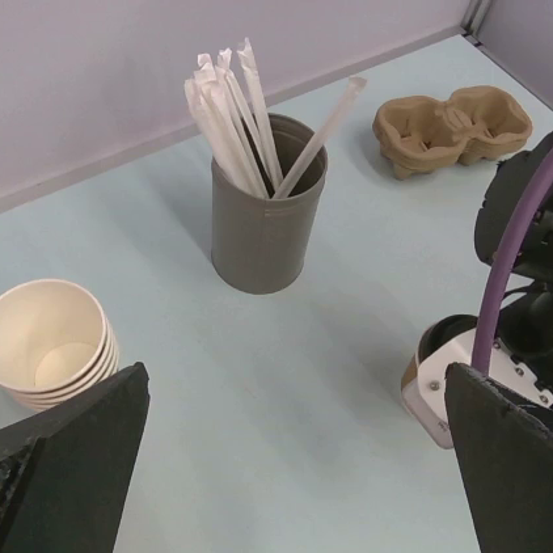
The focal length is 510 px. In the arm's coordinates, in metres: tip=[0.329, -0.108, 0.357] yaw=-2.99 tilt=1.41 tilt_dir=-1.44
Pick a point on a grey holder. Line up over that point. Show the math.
Grey holder: pixel (260, 235)
Spot straight below the gripper: (250, 536)
Offset right in the picture ≈ -0.005 m
Offset up in the picture ≈ 0.243 m
Picture right, in the arm's axes = (cos(yaw), sin(yaw)) = (cos(-2.99), sin(-2.99)) = (-0.989, -0.151)
Picture up, in the arm's axes = (-sin(yaw), cos(yaw)) = (0.151, -0.989)
Move = offset right × picture right + offset up × picture up = -0.005 × (-0.989, -0.151) + 0.243 × (0.151, -0.989) = (0.042, -0.240) m
New position = tip + move = (0.329, -0.108) + (0.042, -0.240) = (0.371, -0.348) m
Distance to move = √(0.042² + (-0.240)²) = 0.244 m
Lined up before moving (within 0.02 m)? 0.244 ≥ 0.02, so no
